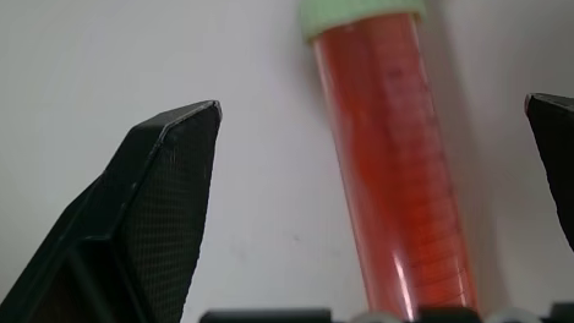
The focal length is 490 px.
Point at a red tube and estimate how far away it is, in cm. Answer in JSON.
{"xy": [394, 154], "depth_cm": 11.6}
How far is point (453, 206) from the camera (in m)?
0.119
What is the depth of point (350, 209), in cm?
12.1
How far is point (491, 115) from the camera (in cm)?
13.2
